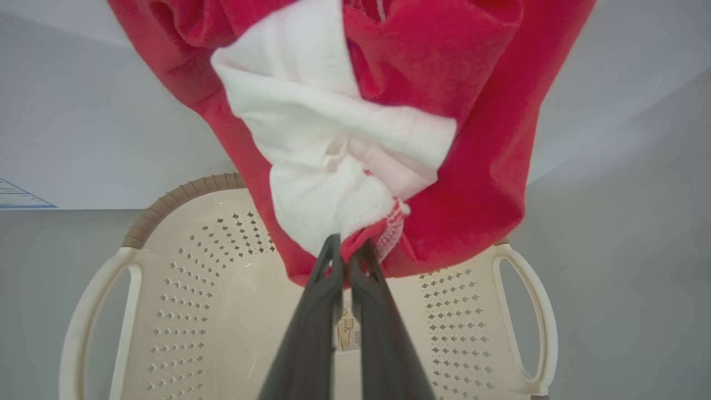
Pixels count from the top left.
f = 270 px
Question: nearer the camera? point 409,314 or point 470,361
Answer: point 470,361

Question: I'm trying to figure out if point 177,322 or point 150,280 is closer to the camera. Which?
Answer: point 150,280

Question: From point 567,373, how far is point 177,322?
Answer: 18.8 inches

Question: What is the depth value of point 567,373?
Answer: 14.2 inches

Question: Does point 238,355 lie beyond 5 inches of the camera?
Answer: yes

